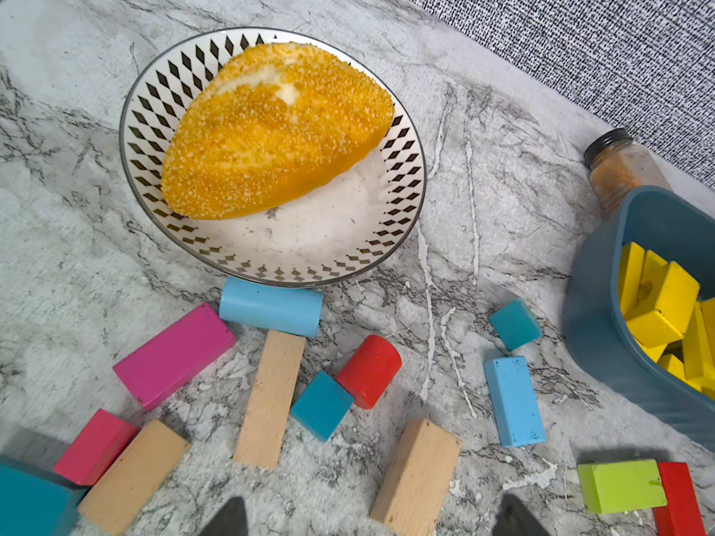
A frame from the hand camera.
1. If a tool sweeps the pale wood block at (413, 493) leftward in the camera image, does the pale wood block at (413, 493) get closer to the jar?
no
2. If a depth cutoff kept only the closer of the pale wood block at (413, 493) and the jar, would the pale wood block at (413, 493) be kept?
yes
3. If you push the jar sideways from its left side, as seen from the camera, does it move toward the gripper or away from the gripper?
away from the gripper
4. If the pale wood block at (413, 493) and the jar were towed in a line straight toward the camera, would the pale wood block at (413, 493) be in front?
yes
